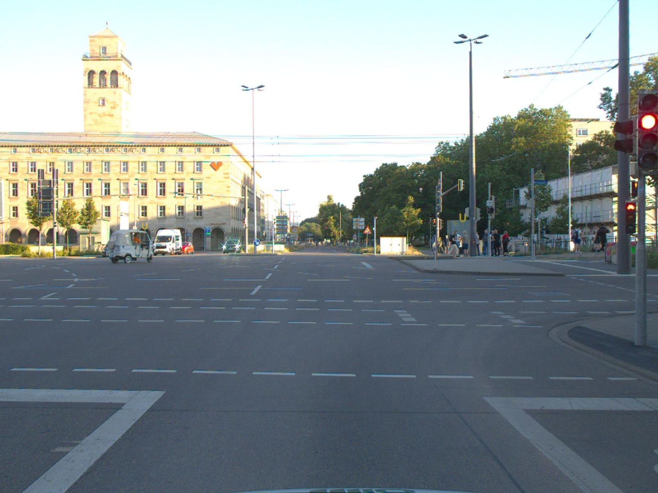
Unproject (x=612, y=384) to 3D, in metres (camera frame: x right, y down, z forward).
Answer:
(3.15, 1.46, 7.40)

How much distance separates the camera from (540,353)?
30.8ft

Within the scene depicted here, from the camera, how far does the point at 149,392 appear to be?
671 cm

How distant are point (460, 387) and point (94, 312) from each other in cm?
885

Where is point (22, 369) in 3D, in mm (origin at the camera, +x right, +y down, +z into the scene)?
(-3556, 1363, 7690)

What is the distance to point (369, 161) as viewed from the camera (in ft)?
129

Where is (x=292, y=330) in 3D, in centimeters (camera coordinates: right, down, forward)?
(-62, 136, 1128)

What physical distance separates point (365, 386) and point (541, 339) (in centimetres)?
466

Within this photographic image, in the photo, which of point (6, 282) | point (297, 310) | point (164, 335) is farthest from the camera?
point (6, 282)

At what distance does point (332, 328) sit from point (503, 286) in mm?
9779

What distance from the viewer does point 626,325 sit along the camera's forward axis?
1233cm

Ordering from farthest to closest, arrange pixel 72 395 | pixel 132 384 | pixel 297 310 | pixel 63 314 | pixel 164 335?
pixel 297 310 → pixel 63 314 → pixel 164 335 → pixel 132 384 → pixel 72 395

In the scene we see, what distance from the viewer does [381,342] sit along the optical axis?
33.1 ft

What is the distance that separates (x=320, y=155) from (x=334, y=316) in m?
23.7

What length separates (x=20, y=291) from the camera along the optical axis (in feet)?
61.0

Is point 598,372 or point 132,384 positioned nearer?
point 132,384

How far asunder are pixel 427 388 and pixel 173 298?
10.5 metres

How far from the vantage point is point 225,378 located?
7.44 m

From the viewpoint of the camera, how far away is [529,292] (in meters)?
17.8

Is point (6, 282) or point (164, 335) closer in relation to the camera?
point (164, 335)

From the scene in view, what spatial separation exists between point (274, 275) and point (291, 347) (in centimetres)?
1561

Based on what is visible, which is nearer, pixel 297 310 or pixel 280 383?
pixel 280 383

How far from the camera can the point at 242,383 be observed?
288 inches
